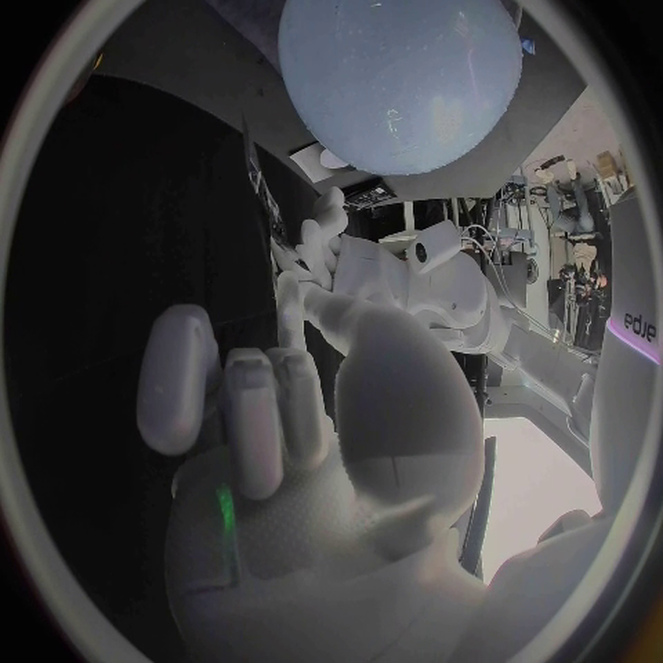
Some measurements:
what depth is point <402, 169> at Answer: 4.6 in
the depth at point <282, 154>? Answer: 12.4 in
Ranking point <361, 125> and point <326, 368> by distance from the camera, which comes out farther? Answer: point <326, 368>
How far is point <357, 133> from me, looking through this camera? Answer: 3.7 in
Camera-to-point <325, 366> range? Answer: 50.0 in
Kindly provide the distance between point <282, 154> and point <361, 125>. Answer: 12.5 in
